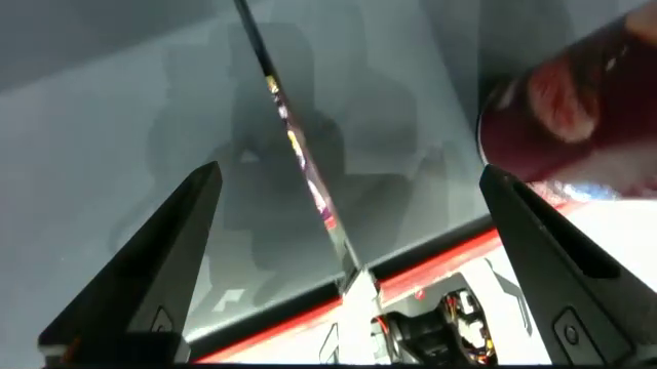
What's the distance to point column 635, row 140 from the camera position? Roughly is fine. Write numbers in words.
Nine centimetres.
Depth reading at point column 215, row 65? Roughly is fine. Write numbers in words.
Sixteen centimetres.
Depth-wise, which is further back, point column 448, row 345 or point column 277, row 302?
Point column 448, row 345.
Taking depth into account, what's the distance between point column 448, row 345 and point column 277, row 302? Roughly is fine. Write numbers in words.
One hundred centimetres.
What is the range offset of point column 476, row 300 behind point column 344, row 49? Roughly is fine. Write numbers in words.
Eighty-two centimetres.
